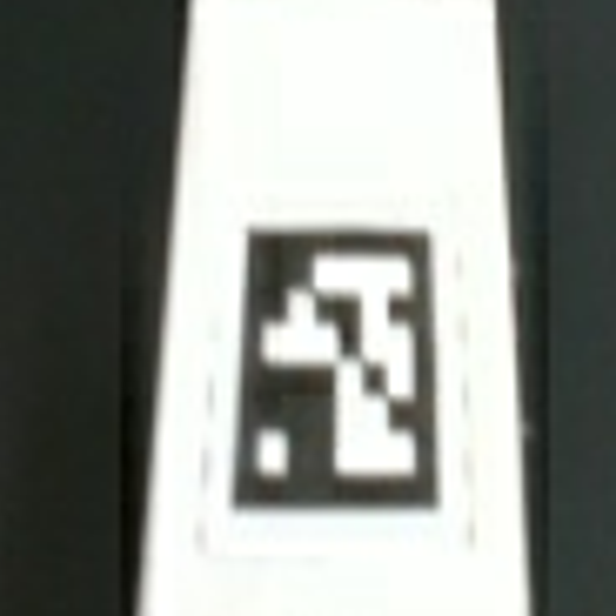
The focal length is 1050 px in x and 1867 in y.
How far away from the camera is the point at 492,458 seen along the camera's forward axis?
0.325 feet

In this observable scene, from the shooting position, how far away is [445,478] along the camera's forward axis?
9.8 centimetres

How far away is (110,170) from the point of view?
162 millimetres

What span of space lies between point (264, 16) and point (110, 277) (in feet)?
0.136

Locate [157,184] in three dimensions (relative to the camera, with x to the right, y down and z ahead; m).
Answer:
(-0.022, -0.010, 0.160)

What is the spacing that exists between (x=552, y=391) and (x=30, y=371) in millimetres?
72

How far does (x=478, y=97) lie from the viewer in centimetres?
11.8

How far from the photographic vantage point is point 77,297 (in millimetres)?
153

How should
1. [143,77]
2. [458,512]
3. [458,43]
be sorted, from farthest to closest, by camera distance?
1. [143,77]
2. [458,43]
3. [458,512]

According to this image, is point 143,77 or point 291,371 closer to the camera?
point 291,371

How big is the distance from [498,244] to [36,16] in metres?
0.093

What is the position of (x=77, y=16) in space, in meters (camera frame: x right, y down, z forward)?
(-0.037, -0.026, 0.173)

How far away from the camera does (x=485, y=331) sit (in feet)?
0.344

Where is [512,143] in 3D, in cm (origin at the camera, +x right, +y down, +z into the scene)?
(3.2, -1.4, 16.1)

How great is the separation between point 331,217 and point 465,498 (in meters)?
0.024

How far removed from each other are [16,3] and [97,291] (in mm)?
37

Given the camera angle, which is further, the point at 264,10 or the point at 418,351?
the point at 264,10

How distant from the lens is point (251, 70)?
0.121 m

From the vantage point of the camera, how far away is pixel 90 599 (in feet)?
0.446

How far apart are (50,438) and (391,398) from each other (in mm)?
61

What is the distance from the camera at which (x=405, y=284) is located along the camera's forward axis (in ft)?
0.353

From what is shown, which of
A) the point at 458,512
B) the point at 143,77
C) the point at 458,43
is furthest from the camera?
the point at 143,77

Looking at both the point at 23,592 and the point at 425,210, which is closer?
the point at 425,210
